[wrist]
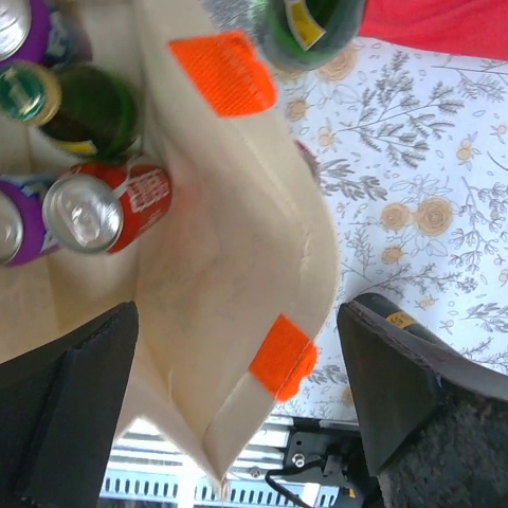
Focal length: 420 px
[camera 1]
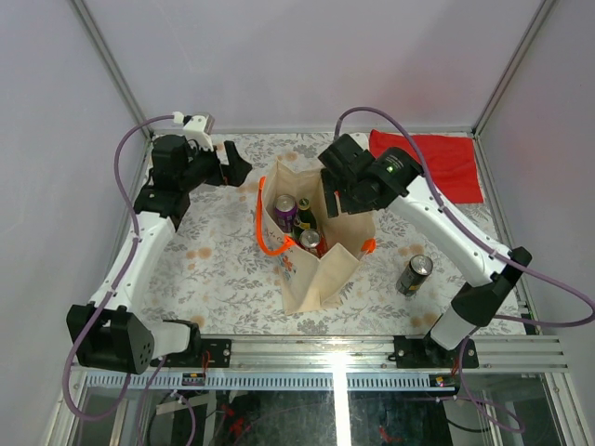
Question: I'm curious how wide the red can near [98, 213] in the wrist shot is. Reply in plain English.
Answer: Close to 0.060 m.

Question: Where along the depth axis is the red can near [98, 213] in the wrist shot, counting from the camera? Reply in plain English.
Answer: About 0.271 m.

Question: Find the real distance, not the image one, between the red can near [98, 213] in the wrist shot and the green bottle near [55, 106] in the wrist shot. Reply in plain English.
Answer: My estimate is 0.084 m.

